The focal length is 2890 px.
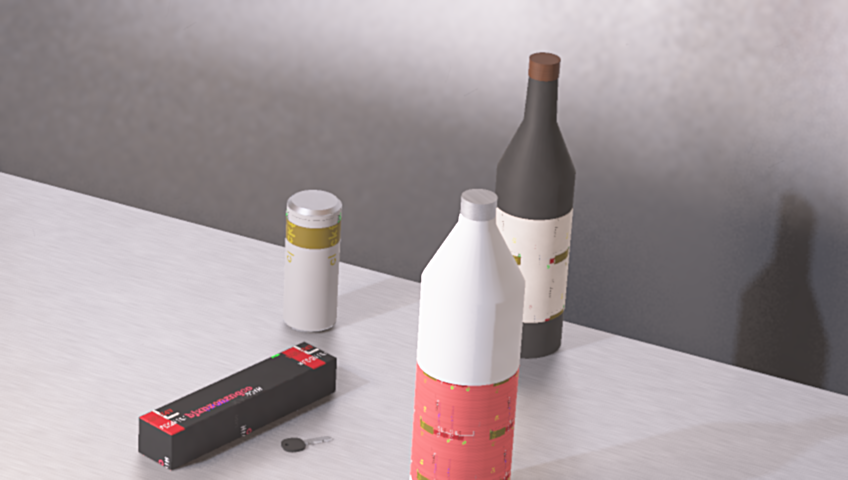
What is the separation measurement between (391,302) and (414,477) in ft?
1.372

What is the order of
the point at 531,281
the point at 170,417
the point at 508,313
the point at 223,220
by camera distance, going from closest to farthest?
the point at 508,313 < the point at 170,417 < the point at 531,281 < the point at 223,220

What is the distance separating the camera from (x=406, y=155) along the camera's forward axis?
3.203 meters

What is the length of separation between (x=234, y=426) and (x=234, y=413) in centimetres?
1.4

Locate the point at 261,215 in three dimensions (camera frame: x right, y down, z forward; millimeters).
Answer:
(-187, -28, 3320)

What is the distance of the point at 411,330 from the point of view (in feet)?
9.363

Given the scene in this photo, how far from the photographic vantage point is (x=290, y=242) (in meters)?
2.802

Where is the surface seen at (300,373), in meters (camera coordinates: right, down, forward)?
(-0.115, 0.124, 2.685)

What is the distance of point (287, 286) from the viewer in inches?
111.23

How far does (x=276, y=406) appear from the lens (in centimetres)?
267.3

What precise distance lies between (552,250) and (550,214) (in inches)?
1.56

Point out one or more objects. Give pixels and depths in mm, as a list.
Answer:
- bottle (538, 208): 2742 mm
- key (300, 443): 2640 mm

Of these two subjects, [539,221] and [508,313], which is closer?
[508,313]

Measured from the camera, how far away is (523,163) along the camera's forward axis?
273.4 centimetres

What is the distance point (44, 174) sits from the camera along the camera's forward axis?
3.435 meters

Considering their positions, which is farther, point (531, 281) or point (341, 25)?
point (341, 25)

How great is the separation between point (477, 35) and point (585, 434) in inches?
23.02

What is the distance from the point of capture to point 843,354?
3.061 metres
